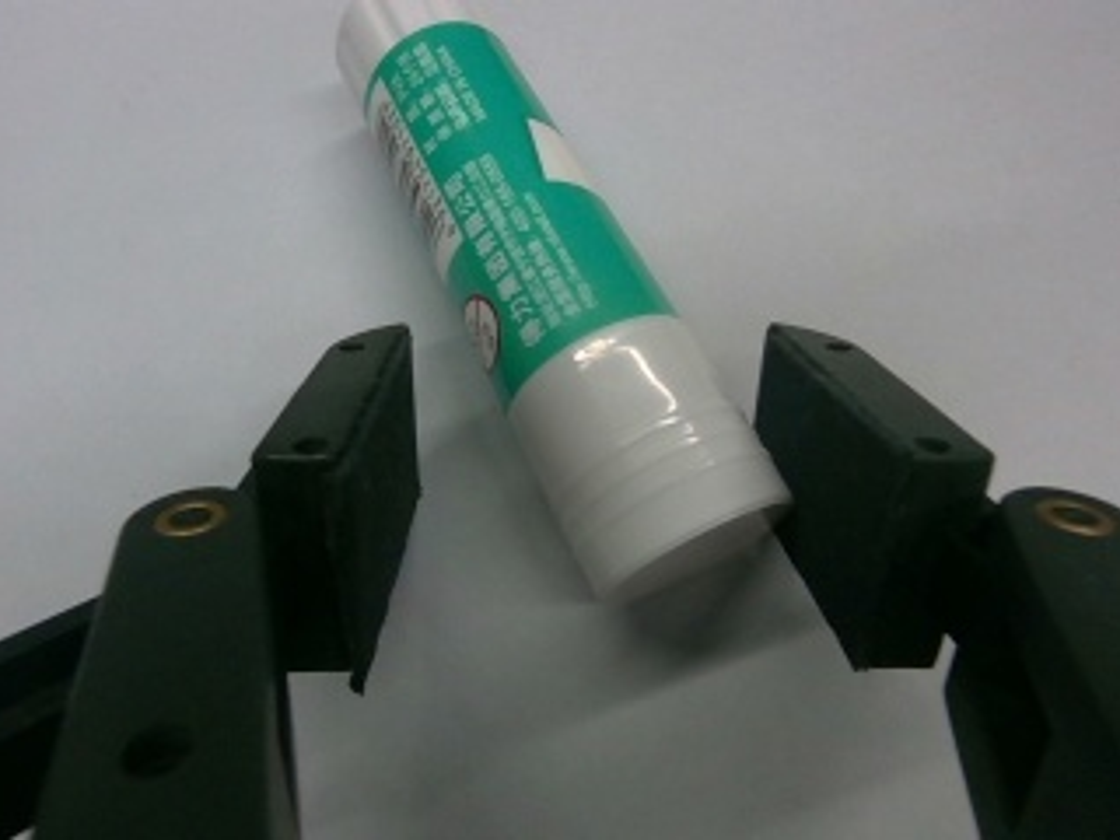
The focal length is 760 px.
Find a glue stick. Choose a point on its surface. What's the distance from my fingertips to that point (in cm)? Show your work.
Where the fingertips would meet: pixel (603, 434), depth ≈ 11.2 cm
Glue stick: pixel (663, 484), depth ≈ 8.2 cm
Forward = object depth - fingertip depth = 8.2 - 11.2 = -3.0 cm
Right of the fingertips ≈ 0.4 cm
Down from the fingertips ≈ 0.5 cm
Straight-line distance = sqrt(forward^2 + right^2 + down^2) = sqrt((-3.0)^2 + 0.4^2 + 0.5^2) = 3.1 cm
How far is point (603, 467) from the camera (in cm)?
8.6
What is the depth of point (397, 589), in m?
0.10
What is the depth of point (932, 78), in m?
0.14
